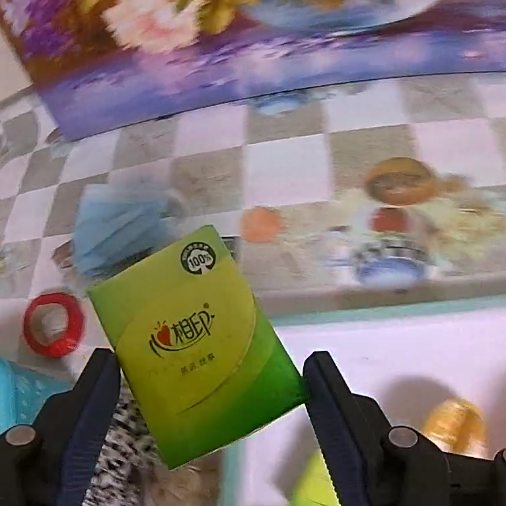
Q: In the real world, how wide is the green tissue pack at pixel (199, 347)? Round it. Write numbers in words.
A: Four centimetres
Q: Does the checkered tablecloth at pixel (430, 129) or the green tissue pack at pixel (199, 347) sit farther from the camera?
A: The checkered tablecloth
